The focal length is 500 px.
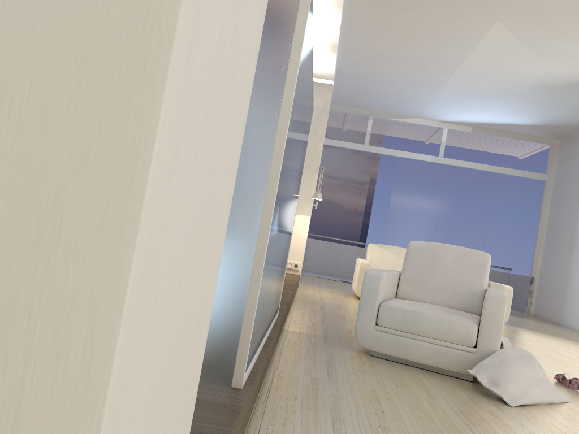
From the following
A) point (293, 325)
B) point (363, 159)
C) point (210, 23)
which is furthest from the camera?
point (363, 159)

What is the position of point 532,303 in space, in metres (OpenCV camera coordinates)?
(4.86, 1.73, 10.01)

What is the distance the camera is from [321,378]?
102 inches

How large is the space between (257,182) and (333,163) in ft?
48.7

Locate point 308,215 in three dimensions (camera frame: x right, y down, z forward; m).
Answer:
(0.29, -0.03, 7.75)

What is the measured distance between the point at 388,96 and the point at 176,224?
30.4 feet

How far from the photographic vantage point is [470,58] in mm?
6951

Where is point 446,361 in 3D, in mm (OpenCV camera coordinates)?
(995, 920, 3180)

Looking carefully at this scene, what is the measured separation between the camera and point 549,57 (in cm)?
651

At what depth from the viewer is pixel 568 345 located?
6.04m

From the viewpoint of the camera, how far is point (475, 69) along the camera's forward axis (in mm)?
7294

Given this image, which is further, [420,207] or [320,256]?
[320,256]

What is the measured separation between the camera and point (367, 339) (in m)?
3.39

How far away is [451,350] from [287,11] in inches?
93.0

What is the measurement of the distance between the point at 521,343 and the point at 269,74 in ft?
16.1

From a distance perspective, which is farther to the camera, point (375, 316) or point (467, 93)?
point (467, 93)

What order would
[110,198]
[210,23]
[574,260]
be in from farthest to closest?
[574,260] → [210,23] → [110,198]

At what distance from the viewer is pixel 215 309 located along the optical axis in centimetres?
169

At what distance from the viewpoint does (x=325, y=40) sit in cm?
634

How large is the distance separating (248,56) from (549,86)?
26.4ft

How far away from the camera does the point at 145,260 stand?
0.39m

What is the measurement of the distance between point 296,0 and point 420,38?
5.39 m

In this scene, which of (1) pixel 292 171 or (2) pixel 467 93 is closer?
(1) pixel 292 171
